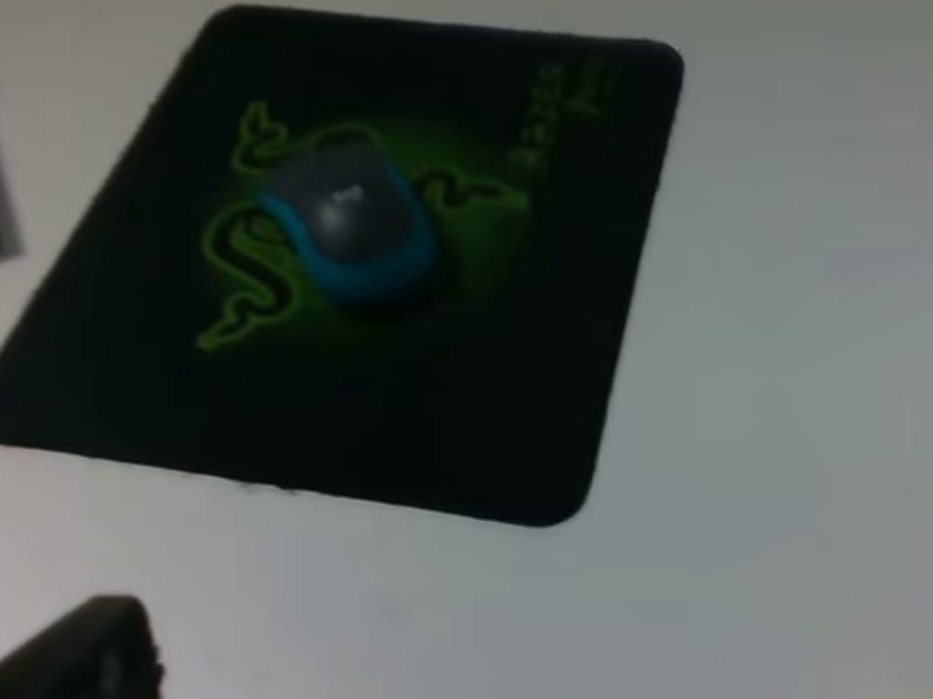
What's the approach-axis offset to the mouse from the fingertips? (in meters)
0.359
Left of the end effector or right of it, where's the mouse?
left
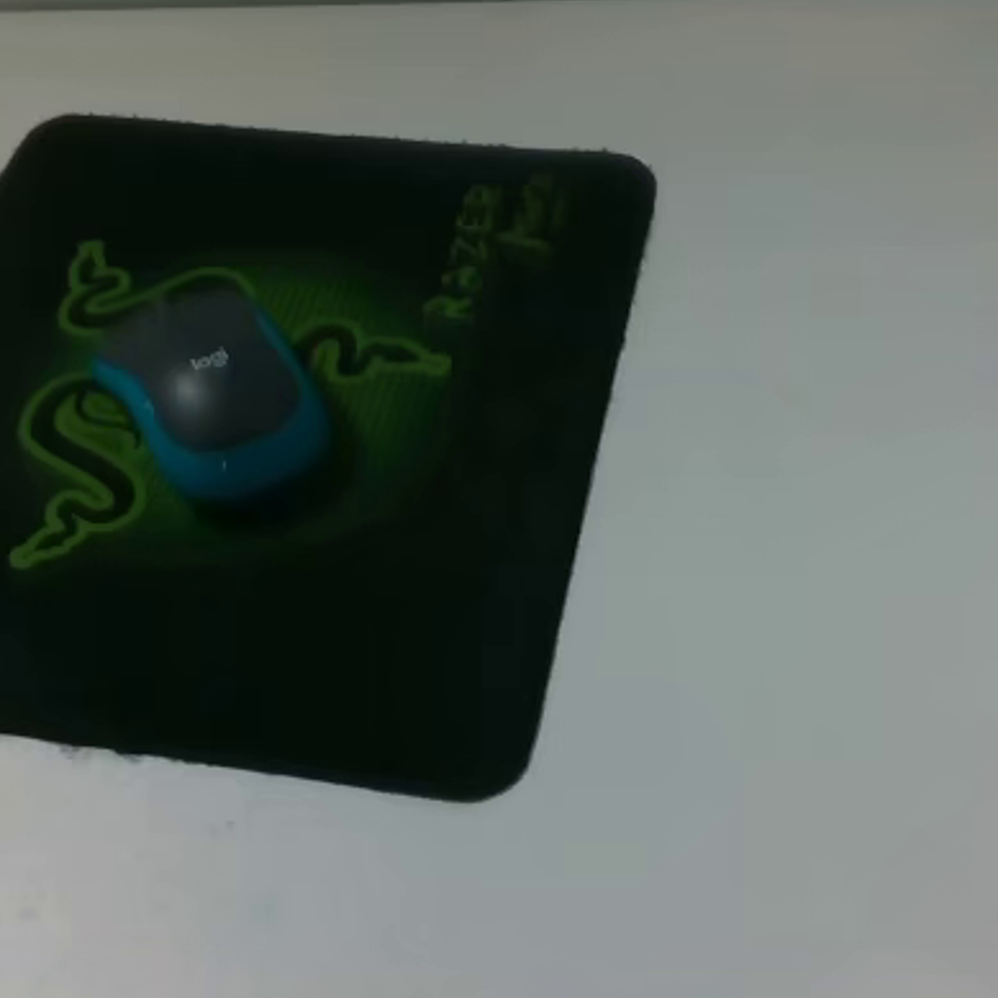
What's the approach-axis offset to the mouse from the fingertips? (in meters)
0.348
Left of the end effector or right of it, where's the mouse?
left
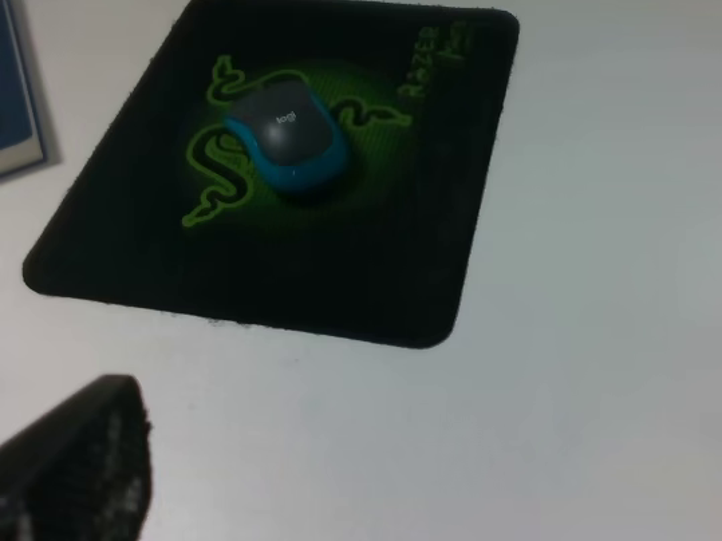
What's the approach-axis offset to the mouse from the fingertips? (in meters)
0.348
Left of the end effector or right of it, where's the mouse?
left
